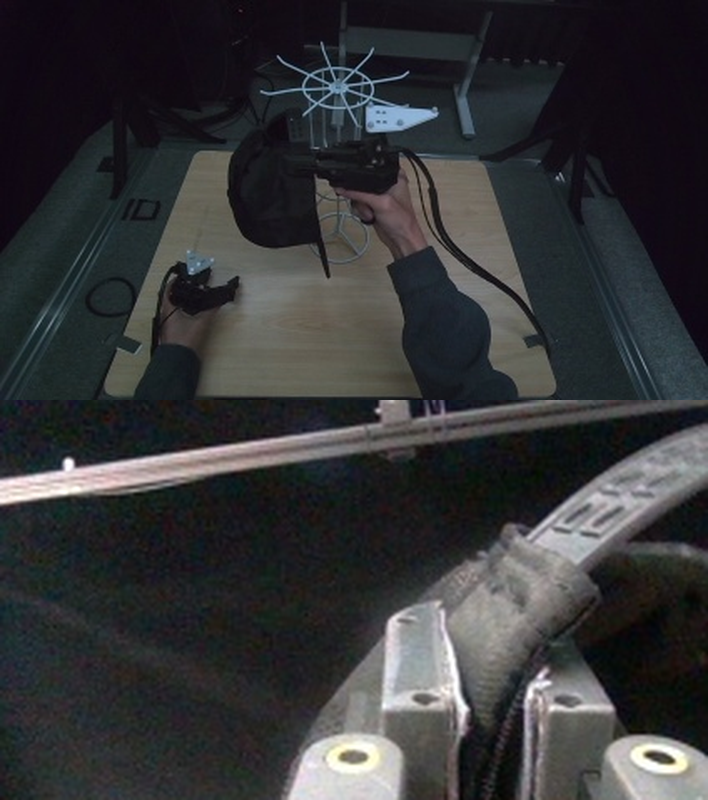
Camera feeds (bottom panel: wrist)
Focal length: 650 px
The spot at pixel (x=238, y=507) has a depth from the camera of 1.2 metres.
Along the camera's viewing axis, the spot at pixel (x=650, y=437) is 1.1 metres out.
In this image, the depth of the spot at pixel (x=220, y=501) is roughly 1.2 metres.
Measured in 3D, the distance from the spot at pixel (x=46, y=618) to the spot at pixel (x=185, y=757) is 0.4 metres.
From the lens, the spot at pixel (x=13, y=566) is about 1.2 metres away.
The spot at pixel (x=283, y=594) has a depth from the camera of 1.2 metres.
